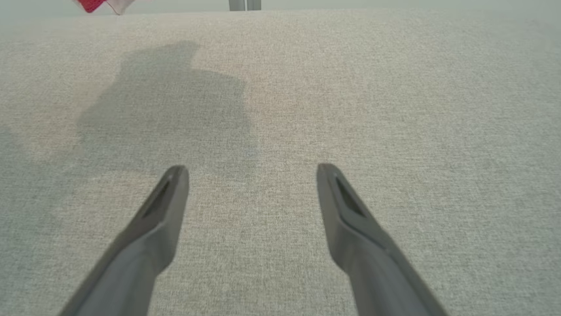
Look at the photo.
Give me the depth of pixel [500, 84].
31.7 centimeters
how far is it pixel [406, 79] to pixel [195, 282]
25.5 centimeters
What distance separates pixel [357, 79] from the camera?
30.9 centimeters
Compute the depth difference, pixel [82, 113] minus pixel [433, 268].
6.5 centimeters
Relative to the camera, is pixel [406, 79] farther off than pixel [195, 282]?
yes
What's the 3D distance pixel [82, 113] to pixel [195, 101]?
10.0 centimeters
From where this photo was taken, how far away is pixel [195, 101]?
27.6 centimeters
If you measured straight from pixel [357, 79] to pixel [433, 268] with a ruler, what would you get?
17.8 centimeters
